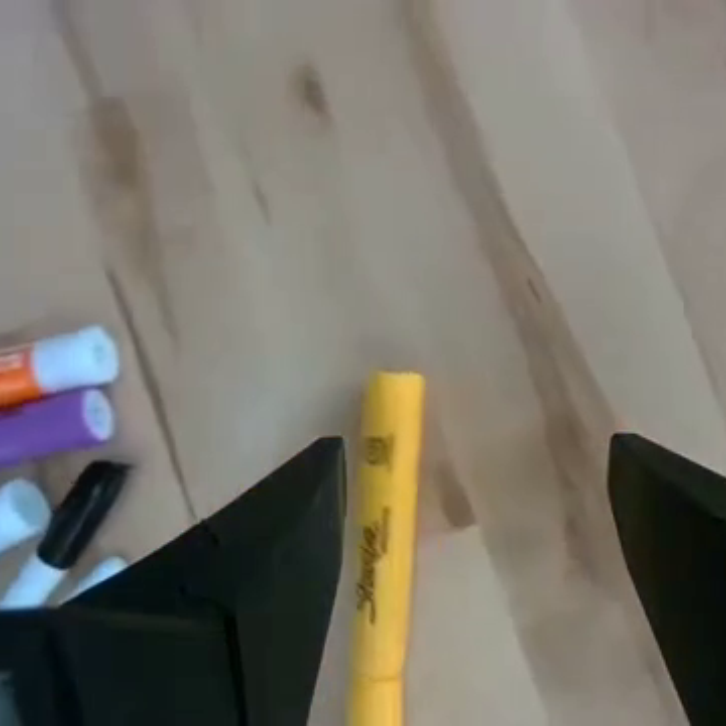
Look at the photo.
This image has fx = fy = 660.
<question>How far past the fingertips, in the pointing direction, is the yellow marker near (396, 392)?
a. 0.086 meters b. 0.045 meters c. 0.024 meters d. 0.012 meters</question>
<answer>a. 0.086 meters</answer>
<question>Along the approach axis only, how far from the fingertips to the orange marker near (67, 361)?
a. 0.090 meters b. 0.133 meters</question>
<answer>a. 0.090 meters</answer>
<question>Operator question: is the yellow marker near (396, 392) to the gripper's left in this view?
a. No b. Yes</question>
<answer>b. Yes</answer>
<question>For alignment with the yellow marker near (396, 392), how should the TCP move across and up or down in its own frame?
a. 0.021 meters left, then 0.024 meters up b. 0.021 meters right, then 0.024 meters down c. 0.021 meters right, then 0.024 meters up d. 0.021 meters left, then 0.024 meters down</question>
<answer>d. 0.021 meters left, then 0.024 meters down</answer>
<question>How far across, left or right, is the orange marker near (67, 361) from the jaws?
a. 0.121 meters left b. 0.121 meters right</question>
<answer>a. 0.121 meters left</answer>
